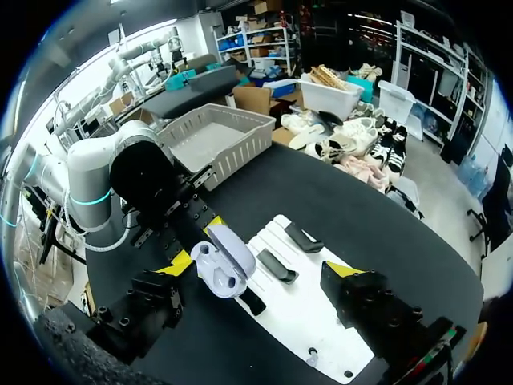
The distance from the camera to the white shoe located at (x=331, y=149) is 25.9in.
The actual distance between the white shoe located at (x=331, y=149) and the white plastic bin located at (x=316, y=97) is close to 21.9in.
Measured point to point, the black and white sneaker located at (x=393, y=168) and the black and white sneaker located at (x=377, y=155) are 4.0in apart.
